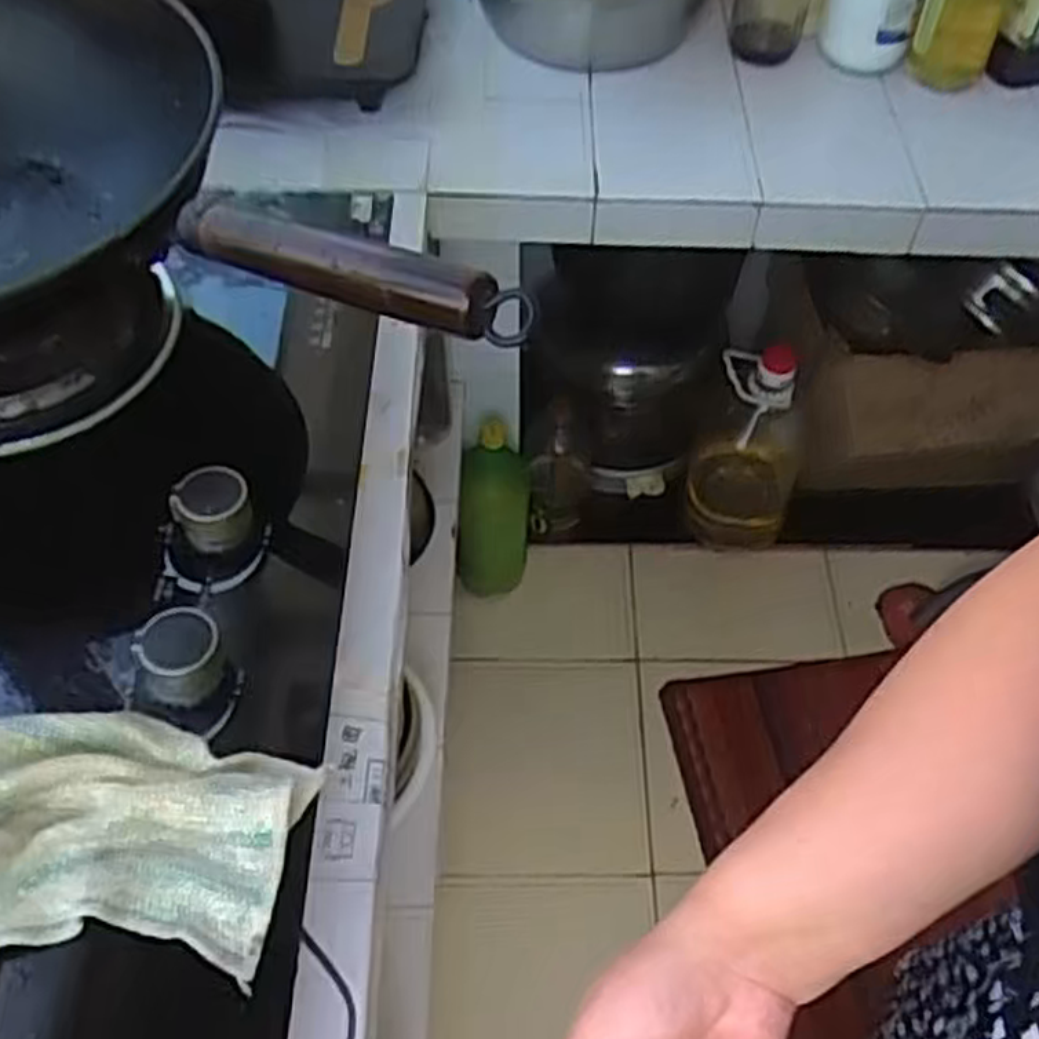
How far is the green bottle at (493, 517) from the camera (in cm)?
139.6
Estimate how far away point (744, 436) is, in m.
1.409
